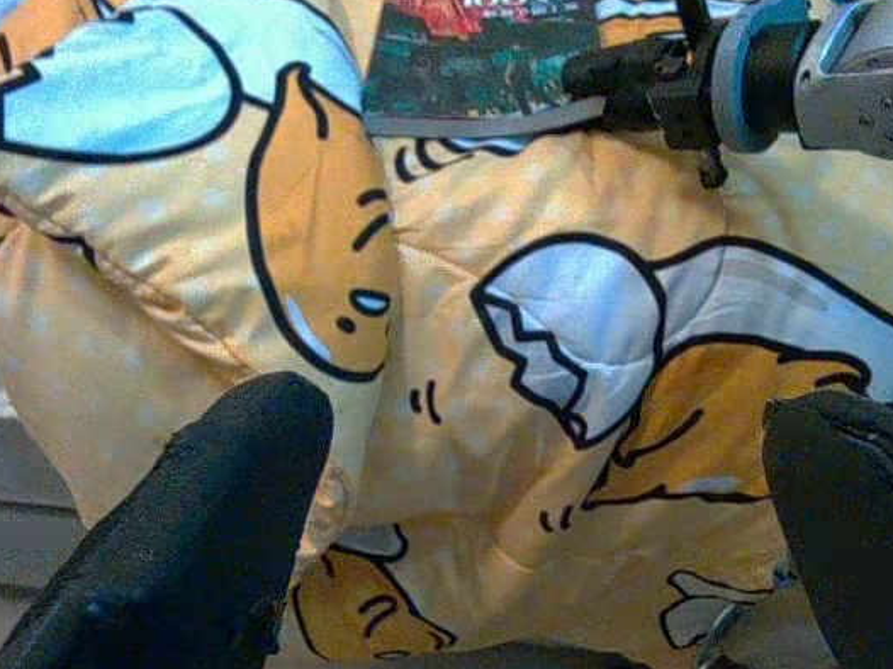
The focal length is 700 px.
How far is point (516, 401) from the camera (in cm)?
38.5
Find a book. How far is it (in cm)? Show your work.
Location: (481, 28)
Endpoints: (376, 44), (598, 44)
Apparent size = 598 - 376 = 222 px
Real size ~ 14.1 cm
Depth = focal length * real size / apparent size = 700 * 14.1 / 222 = 44.5 cm
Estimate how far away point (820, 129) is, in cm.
30.3
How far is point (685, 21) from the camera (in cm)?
32.5
